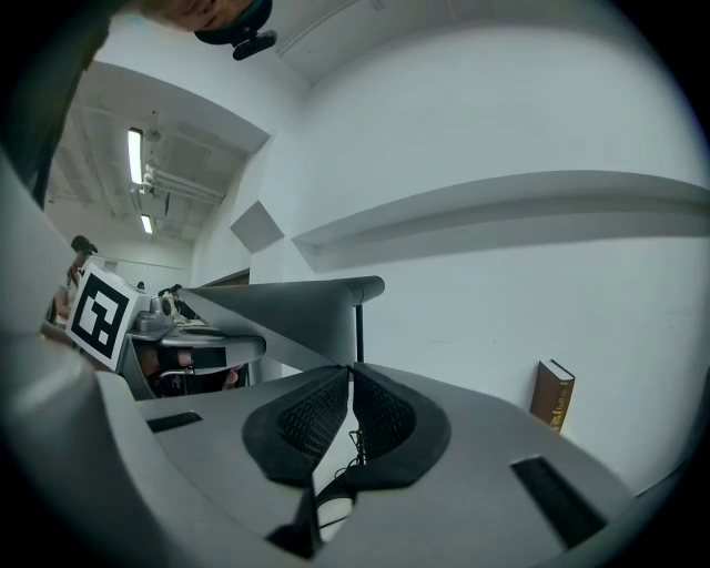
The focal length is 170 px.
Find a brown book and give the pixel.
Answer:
(551, 394)

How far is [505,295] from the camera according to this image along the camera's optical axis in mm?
405

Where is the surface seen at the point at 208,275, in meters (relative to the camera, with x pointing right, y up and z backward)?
(-2.196, 0.097, -2.047)

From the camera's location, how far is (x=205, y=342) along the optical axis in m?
0.111

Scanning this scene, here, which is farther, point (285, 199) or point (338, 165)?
point (285, 199)

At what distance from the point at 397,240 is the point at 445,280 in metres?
0.232

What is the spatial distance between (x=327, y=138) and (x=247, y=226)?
621 mm

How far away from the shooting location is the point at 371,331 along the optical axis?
2.108 feet

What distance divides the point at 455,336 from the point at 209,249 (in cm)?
332.4

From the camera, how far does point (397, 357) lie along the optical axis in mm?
571

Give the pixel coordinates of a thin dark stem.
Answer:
(358,332)

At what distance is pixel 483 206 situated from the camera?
1.500 feet

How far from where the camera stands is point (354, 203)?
0.555m

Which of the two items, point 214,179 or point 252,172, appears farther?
point 214,179

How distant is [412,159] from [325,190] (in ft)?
1.196

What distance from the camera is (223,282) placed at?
1.758 meters

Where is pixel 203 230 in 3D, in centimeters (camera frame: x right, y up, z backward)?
(-348.0, 120.0, -300.6)

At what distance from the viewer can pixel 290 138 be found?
758 mm

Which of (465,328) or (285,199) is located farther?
(285,199)
